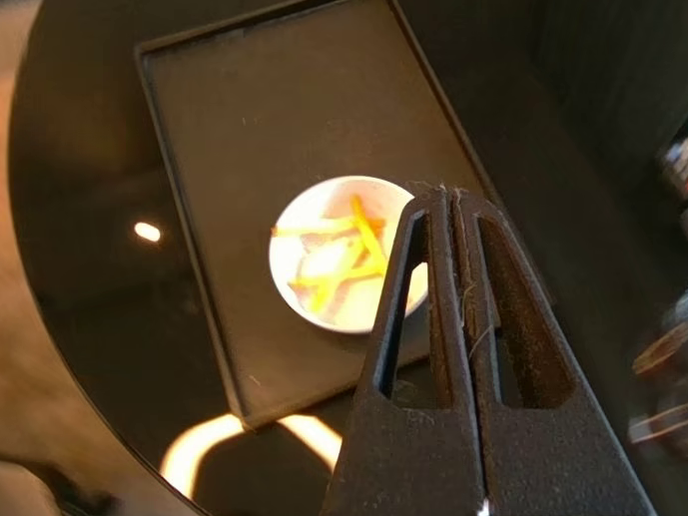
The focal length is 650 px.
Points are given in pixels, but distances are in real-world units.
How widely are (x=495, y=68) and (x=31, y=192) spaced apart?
41.7 centimetres

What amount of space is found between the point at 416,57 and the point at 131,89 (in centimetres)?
26.1

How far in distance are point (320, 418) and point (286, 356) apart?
52 mm

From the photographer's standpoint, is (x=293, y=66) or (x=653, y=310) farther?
(x=293, y=66)

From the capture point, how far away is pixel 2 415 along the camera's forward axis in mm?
1018

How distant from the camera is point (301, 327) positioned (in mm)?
492

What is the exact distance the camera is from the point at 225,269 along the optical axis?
51.7cm

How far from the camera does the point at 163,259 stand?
1.727 ft

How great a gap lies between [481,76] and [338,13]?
0.500 feet

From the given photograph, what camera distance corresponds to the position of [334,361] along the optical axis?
477 millimetres

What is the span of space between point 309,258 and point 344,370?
92 mm

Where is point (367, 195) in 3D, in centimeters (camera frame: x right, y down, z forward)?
(1.9, -4.8, 49.3)

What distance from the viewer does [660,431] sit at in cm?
44.2

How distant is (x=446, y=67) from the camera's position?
1.911 feet

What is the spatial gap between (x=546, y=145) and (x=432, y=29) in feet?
0.528

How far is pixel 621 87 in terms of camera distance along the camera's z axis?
1.840 ft

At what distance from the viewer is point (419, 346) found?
0.470 m

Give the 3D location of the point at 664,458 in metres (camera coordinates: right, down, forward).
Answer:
(0.223, 0.139, 0.434)

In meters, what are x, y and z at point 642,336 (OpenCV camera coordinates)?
(0.226, 0.060, 0.471)
